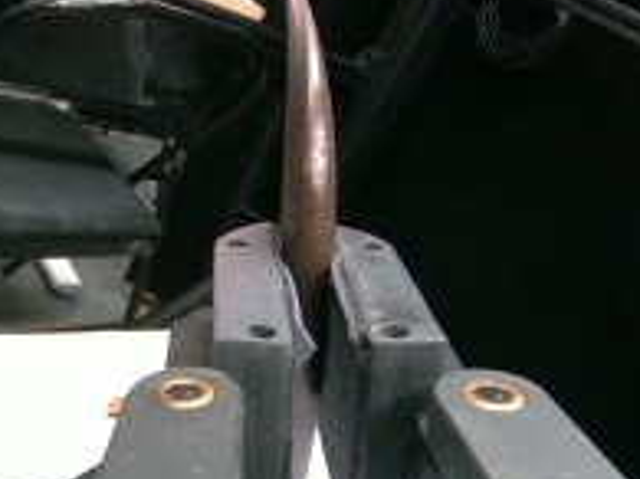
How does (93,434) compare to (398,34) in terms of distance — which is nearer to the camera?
(93,434)

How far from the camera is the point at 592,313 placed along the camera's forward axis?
114.4 centimetres

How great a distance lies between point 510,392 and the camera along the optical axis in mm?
77

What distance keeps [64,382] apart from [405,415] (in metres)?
0.40

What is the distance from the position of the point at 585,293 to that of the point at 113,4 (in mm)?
816

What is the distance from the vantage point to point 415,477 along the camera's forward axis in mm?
84

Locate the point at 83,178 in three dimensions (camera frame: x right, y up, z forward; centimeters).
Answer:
(-37.9, 9.7, 111.8)

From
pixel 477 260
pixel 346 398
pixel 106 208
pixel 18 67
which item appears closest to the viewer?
pixel 346 398

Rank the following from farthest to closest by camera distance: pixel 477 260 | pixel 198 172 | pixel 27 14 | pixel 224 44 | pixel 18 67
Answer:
pixel 198 172 > pixel 477 260 > pixel 224 44 > pixel 18 67 > pixel 27 14

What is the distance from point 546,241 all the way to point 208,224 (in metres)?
0.65

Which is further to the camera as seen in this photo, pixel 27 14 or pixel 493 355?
pixel 493 355

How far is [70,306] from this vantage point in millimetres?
1523

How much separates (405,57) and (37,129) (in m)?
0.65

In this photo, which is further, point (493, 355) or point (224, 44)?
point (493, 355)

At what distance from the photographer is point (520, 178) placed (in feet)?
4.08

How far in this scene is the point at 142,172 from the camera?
1.23 metres

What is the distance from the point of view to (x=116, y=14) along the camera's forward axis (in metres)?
0.78

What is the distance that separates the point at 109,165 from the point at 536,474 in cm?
120.9

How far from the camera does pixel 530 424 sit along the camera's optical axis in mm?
71

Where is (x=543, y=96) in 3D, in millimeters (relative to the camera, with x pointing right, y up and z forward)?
(360, 231, 1223)

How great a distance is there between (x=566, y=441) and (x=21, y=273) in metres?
1.62

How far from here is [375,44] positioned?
4.477 feet

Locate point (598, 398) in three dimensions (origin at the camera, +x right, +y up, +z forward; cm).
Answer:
(42.6, -24.7, 112.5)
